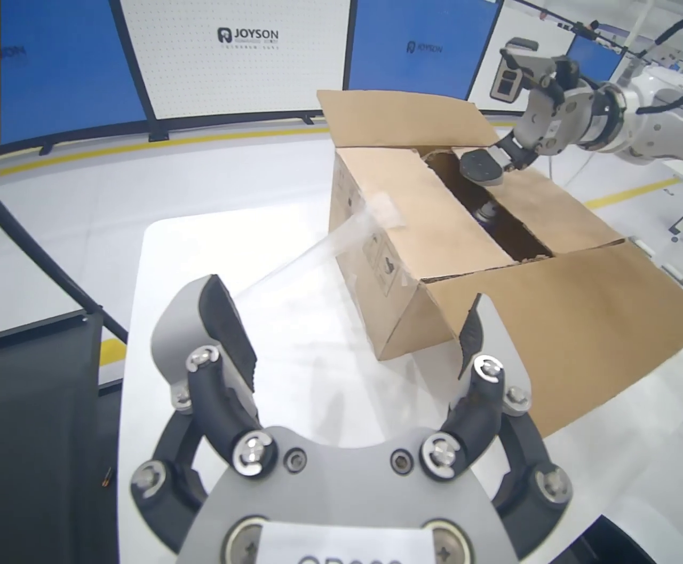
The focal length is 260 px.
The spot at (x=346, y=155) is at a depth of 32 cm.
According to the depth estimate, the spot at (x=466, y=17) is 193 cm from the camera.
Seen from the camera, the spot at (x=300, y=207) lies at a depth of 50 cm.
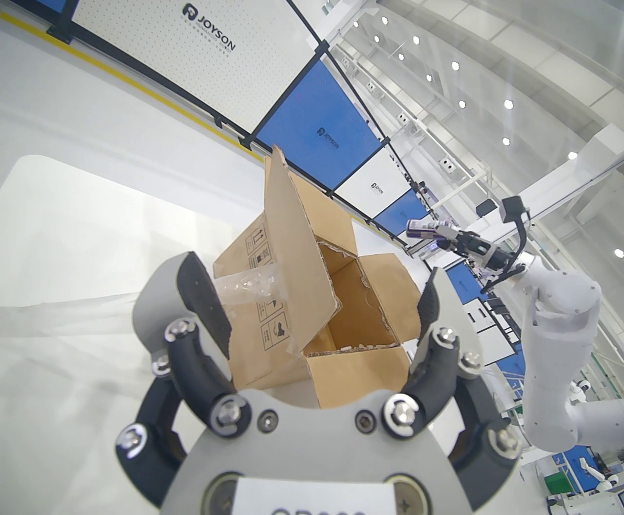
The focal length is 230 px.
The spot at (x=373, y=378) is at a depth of 33 cm.
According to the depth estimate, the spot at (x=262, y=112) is 214 cm from the camera.
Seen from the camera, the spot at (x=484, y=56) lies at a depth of 419 cm.
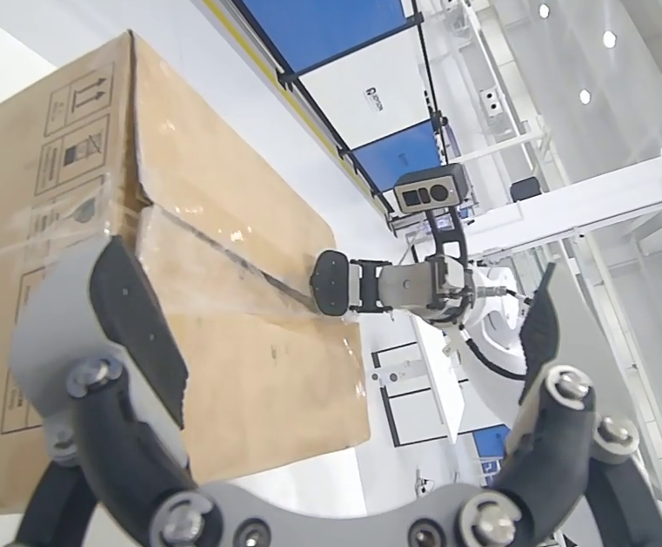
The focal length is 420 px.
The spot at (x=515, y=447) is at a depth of 8 cm.
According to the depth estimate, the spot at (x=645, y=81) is 458 cm from the camera.
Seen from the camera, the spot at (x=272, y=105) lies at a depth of 271 cm.
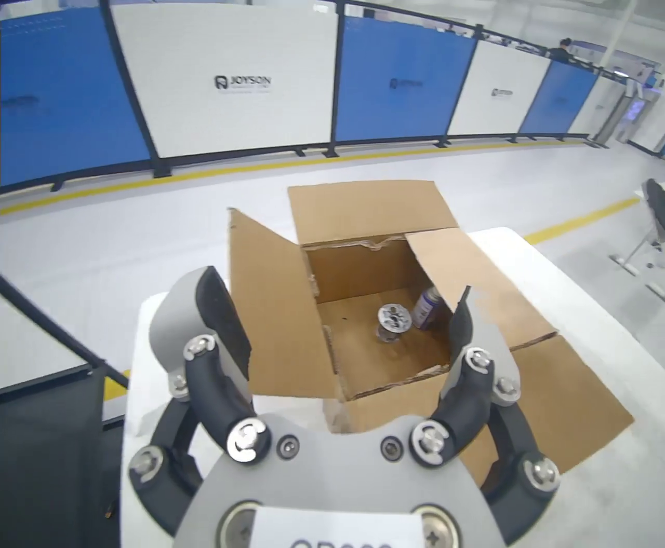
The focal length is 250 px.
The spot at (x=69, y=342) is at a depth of 48 cm.
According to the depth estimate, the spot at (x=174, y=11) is 136 cm from the camera.
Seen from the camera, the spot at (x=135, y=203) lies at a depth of 173 cm.
